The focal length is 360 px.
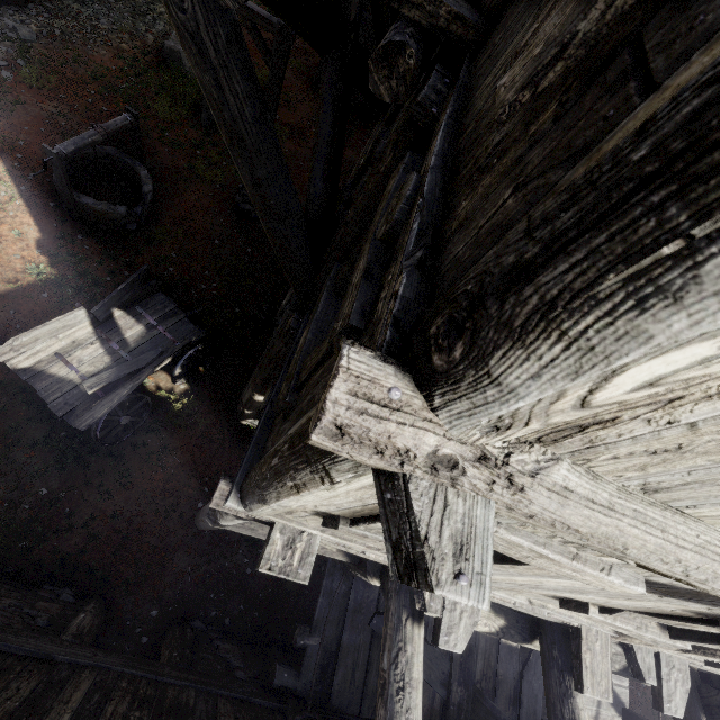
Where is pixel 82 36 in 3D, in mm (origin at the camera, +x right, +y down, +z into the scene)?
(-7980, -9307, 10359)

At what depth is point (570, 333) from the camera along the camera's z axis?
616 millimetres

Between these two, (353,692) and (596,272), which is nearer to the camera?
(596,272)

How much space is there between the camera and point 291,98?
42.2ft

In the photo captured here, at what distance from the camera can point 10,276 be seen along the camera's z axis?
306 inches

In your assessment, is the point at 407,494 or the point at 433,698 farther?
the point at 433,698

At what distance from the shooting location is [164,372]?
8.35m

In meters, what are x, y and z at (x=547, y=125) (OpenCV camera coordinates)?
(0.47, -0.59, 0.91)

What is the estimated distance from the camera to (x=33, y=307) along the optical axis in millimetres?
7746

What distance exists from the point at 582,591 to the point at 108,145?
1318 centimetres

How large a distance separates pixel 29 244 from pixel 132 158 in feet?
10.5

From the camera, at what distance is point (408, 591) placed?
378 cm

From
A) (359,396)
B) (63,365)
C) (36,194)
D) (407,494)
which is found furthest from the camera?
(36,194)

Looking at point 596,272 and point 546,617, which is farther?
point 546,617

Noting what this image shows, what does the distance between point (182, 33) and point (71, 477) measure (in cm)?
780

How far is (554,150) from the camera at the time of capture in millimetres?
828

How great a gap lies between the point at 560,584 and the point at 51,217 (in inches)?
460

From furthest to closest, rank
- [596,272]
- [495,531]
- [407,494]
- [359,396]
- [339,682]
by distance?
[339,682] → [495,531] → [407,494] → [359,396] → [596,272]

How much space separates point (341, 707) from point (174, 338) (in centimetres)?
731

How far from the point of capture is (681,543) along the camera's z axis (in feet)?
3.73

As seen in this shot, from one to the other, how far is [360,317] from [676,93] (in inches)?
51.8

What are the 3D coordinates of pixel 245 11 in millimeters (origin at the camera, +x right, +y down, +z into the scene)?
(-2130, -6495, 6715)

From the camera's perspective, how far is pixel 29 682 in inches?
152
